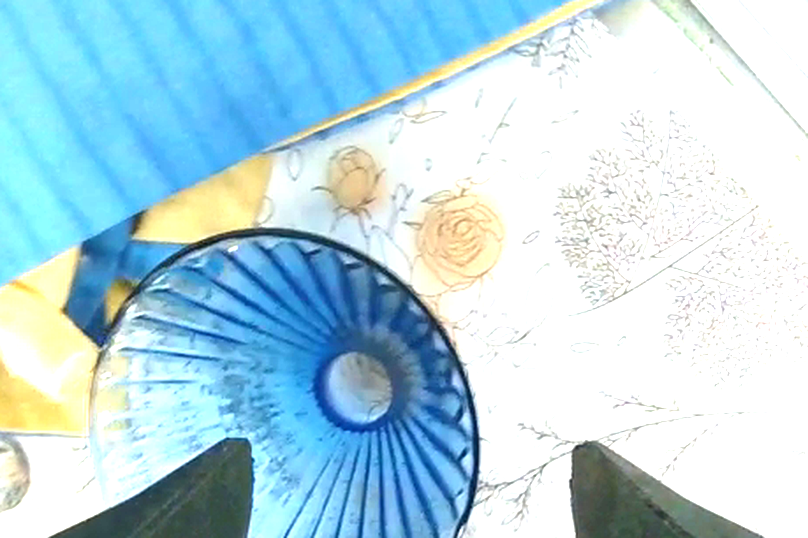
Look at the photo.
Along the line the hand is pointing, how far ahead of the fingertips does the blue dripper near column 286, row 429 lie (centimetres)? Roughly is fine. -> Roughly 6 cm.
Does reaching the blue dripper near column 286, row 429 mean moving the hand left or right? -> Left, as far as I can tell.
